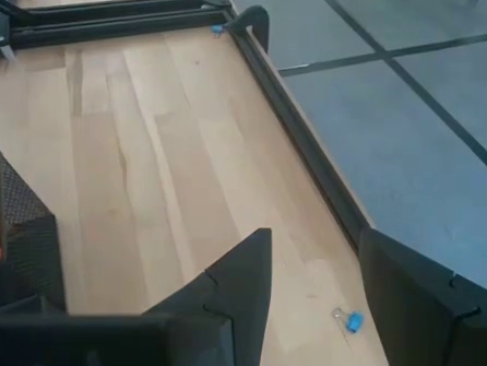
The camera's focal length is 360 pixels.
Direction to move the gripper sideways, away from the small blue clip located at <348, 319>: left.
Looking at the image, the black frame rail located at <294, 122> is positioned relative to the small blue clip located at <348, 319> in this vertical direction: up.
